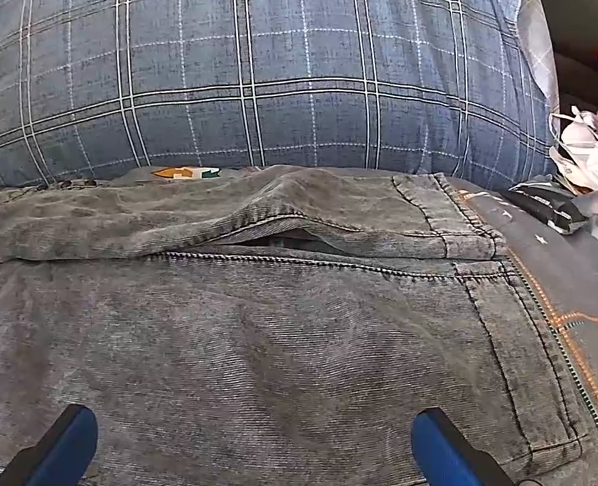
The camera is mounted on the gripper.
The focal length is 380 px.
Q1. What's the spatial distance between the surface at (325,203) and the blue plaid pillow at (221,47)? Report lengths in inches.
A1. 10 inches.

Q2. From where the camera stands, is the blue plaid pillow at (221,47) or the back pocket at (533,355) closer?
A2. The back pocket.

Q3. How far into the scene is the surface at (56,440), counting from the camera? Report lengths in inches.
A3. 3 inches.

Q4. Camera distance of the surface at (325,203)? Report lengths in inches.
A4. 15 inches.

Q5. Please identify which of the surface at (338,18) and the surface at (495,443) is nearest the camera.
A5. The surface at (495,443).

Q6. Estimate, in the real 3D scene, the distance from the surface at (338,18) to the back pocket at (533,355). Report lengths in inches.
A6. 17 inches.

